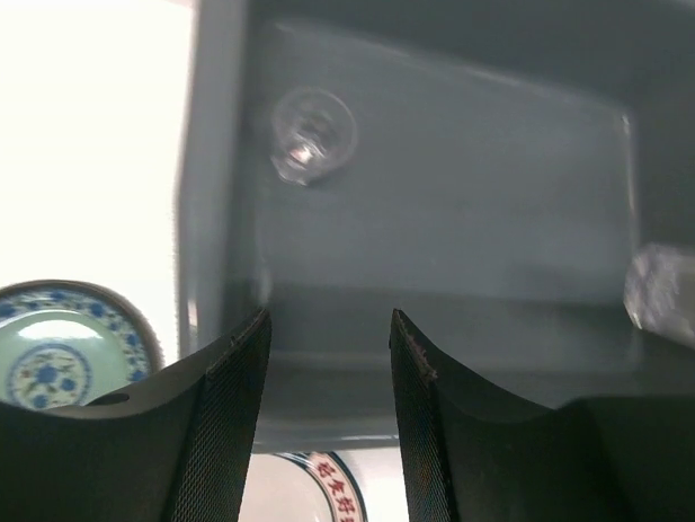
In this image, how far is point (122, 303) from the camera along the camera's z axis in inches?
13.34

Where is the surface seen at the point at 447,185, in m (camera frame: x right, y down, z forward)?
(0.100, -0.075, 0.444)

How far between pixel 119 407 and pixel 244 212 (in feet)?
1.04

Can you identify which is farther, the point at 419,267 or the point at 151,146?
the point at 419,267

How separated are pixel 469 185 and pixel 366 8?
19.1 cm

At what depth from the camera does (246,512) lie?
0.35m

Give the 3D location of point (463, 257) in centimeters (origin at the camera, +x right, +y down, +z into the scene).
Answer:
(11.5, -0.3, 44.0)

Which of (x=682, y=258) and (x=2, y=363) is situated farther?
(x=2, y=363)

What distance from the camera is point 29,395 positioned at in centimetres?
31.7

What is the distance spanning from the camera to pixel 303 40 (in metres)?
0.41

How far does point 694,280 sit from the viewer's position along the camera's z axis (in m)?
0.26

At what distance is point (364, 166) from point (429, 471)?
36.3 centimetres

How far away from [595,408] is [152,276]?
14.42 inches

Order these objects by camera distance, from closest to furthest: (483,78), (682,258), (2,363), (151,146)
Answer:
(682,258)
(2,363)
(151,146)
(483,78)

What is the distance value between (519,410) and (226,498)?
6.8 centimetres

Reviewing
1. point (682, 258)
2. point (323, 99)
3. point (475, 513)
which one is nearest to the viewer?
point (475, 513)

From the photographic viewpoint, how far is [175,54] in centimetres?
38.2

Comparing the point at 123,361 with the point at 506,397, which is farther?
the point at 123,361

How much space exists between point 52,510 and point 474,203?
1.460ft

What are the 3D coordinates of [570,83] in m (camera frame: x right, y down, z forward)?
(0.248, -0.197, 0.491)

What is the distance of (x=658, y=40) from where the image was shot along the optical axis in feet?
1.38

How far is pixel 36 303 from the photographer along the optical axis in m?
0.32

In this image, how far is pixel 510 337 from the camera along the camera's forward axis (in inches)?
17.54
